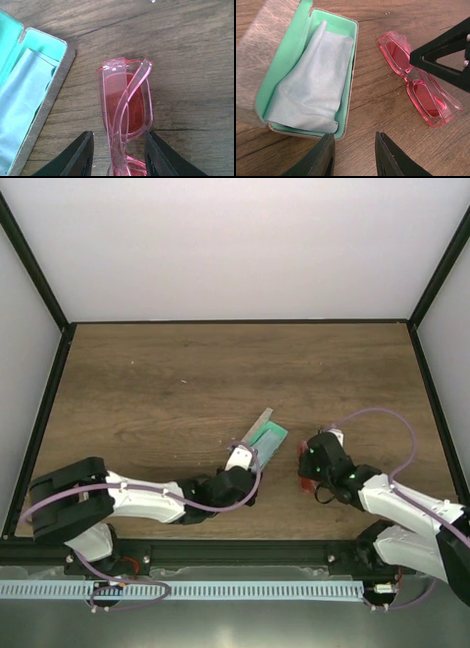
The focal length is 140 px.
Looking at this photo, is the pale blue cloth seen at (313, 80) or the case seen at (283, 62) farther from where the picture was taken?
[a] the case
[b] the pale blue cloth
[b] the pale blue cloth
Looking at this photo, is point (337, 38) or point (332, 160) farther from where the picture was taken?
[a] point (337, 38)
[b] point (332, 160)
[a] point (337, 38)
Looking at this photo, is point (255, 71) or point (399, 95) farther from where the picture was taken?
[a] point (255, 71)
[b] point (399, 95)
[b] point (399, 95)
